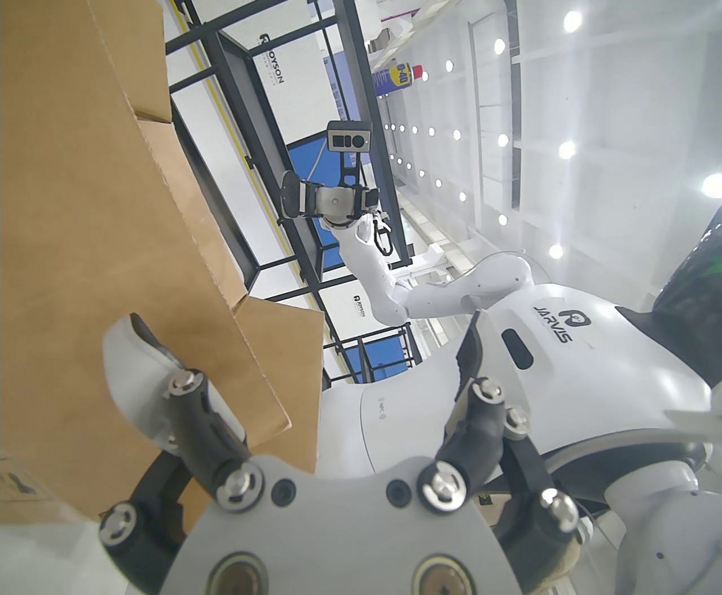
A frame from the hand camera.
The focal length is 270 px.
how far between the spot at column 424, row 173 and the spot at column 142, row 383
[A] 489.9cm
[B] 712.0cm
[B]
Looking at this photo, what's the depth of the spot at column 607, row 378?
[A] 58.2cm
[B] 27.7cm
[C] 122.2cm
[B]
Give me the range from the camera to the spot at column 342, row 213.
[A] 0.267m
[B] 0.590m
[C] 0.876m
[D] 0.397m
[D]
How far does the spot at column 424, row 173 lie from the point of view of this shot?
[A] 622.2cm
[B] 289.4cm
[A]
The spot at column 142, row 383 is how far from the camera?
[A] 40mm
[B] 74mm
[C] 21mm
[B]
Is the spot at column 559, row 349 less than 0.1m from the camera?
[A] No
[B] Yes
[A]
